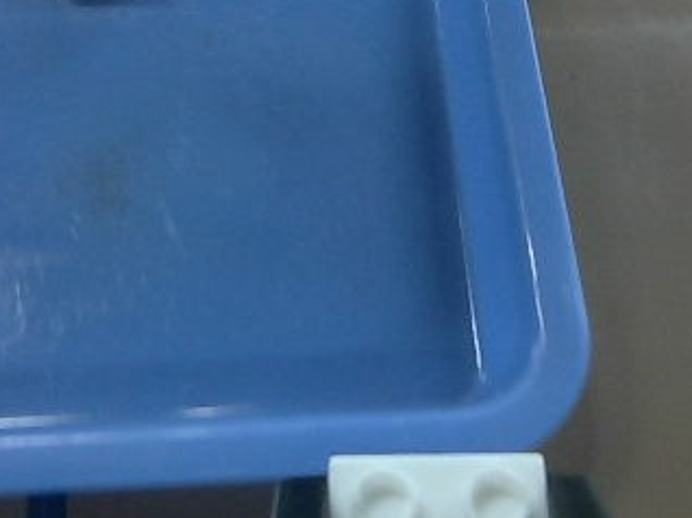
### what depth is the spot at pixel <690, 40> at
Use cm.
35.1 centimetres

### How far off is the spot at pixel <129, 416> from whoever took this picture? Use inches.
11.2 inches

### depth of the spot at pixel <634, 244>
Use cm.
31.3 centimetres

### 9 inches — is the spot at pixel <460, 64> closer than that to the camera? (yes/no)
no

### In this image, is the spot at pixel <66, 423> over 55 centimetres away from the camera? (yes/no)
no

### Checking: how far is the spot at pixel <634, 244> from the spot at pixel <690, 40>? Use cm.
8.8 centimetres

